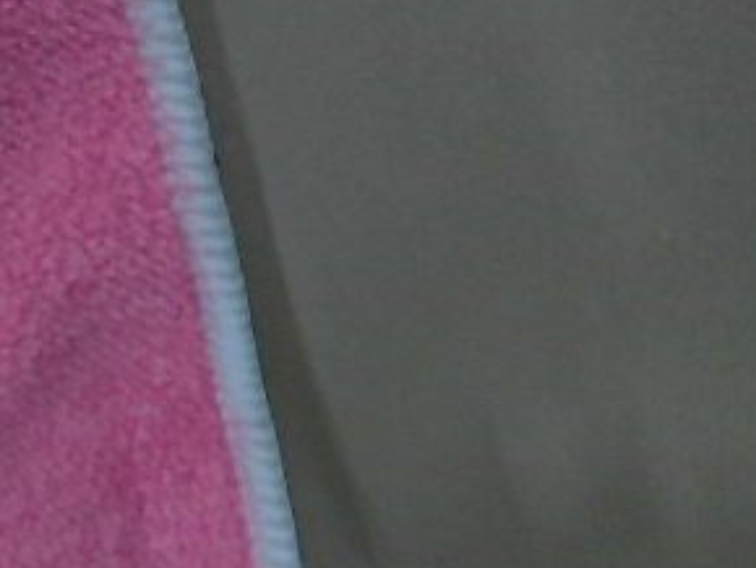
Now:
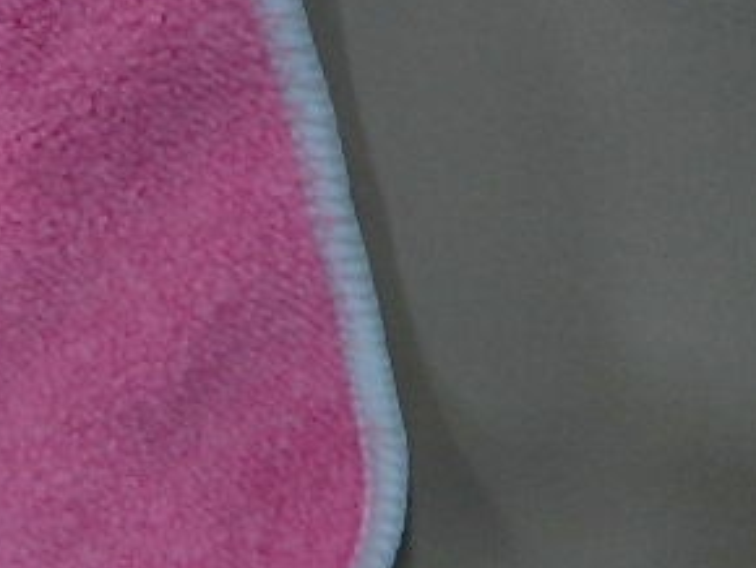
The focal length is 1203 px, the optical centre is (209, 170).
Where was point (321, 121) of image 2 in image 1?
[181, 78]
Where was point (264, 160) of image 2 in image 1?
[119, 122]
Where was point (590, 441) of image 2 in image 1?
[473, 428]
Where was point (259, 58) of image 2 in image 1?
[113, 7]
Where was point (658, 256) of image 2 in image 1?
[545, 224]
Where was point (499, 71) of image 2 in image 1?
[373, 21]
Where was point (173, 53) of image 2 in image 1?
[19, 2]
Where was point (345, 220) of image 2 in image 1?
[207, 189]
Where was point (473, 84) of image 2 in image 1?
[345, 35]
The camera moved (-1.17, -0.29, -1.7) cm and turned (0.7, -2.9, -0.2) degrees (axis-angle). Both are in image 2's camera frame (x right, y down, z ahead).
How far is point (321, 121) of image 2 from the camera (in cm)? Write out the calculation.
Match in image 1: (181, 78)
Lens distortion: small
With the camera's turn undone = (181, 78) rotated by (-0.7, 2.9, 0.2) degrees = (242, 93)
Disparity in x = 242 - 321 = -79 px
Pixels from centre = 242 - 209 = 33 px
Depth = (focal length × move right - pixels from centre × move ahead) / disparity = (1203 × (-1.17) - 33 × (-1.7)) / (-79) = (-1407.51 - (-56.1)) / (-79) = -1351.41 / (-79) = 17.1 cm
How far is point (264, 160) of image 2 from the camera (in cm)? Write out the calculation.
Match in image 1: (119, 122)
Lens distortion: small
With the camera's turn undone = (119, 122) rotated by (-0.7, 2.9, 0.2) degrees = (180, 137)
Disparity in x = 180 - 264 = -84 px
Pixels from centre = 180 - 209 = -29 px
Depth = (focal length × move right - pixels from centre × move ahead) / disparity = (1203 × (-1.17) - (-29) × (-1.7)) / (-84) = (-1407.51 - 49.3) / (-84) = -1456.81 / (-84) = 17.3 cm
